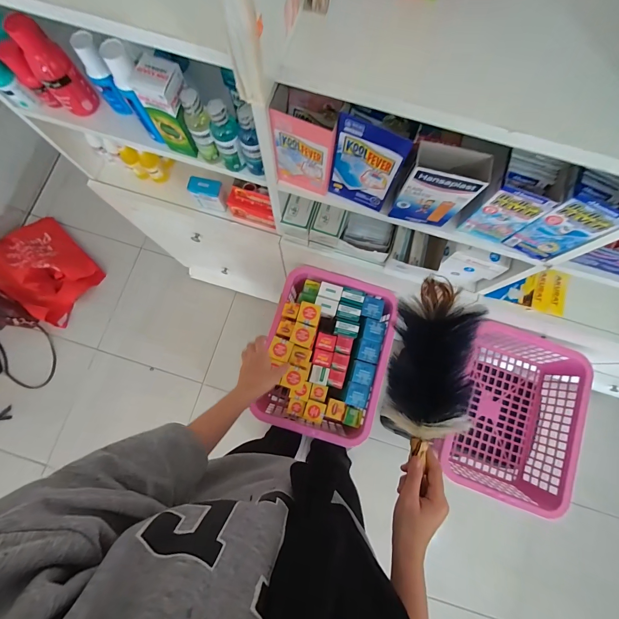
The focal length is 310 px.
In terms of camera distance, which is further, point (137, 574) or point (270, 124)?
point (270, 124)

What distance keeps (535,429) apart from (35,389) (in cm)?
187.5

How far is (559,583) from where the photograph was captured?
4.501 ft

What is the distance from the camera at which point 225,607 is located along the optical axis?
19.3 cm

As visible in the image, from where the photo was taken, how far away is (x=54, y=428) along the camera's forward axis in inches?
50.64

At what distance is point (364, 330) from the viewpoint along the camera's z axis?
2.689 feet

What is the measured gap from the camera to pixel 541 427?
0.859 metres

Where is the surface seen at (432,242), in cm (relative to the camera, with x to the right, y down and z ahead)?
(29.6, -16.1, 74.2)

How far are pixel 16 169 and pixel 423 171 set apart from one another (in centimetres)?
178.1

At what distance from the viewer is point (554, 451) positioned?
31.28 inches

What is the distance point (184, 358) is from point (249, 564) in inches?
50.46

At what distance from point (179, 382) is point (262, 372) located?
38.04 inches

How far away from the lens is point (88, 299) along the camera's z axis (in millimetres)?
1386

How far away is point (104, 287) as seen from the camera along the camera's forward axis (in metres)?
1.396

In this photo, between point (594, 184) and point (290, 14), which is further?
point (594, 184)

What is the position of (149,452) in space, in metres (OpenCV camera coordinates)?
(-0.194, 0.172, 0.371)

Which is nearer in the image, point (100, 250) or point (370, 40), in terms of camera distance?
point (370, 40)

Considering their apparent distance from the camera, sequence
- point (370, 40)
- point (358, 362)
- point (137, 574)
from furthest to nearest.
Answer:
point (358, 362) > point (370, 40) > point (137, 574)

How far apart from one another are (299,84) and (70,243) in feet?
4.694

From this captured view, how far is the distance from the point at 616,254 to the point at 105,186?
3.553 feet

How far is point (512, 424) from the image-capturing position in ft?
2.906

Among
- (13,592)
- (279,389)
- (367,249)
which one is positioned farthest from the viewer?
(279,389)

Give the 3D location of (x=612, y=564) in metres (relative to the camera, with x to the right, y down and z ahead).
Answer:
(1.265, 1.065, 1.283)
